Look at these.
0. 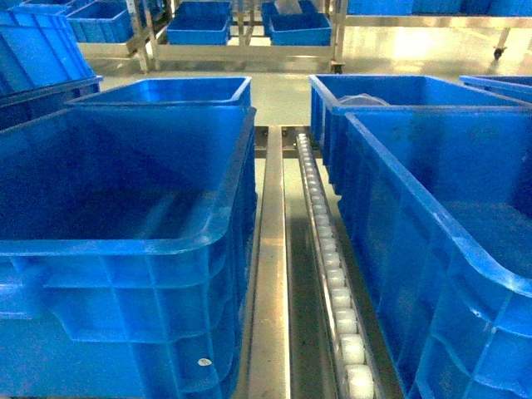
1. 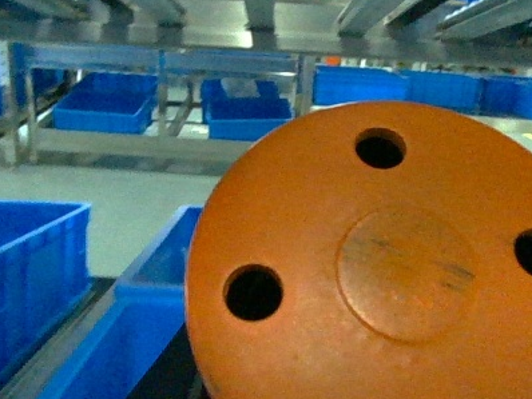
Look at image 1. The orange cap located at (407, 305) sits 0.072 m from the camera.
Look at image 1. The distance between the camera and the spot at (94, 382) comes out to 0.430 m.
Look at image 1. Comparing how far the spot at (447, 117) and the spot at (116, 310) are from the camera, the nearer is the spot at (447, 117).
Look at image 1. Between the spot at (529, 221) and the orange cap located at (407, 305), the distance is 0.020 m.
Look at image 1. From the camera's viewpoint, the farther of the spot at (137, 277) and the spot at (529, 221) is the spot at (137, 277).
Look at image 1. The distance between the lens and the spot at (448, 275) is 0.073 m.
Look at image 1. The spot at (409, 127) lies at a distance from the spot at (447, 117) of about 0.005 m.
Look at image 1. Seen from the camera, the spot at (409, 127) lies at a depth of 0.073 m.
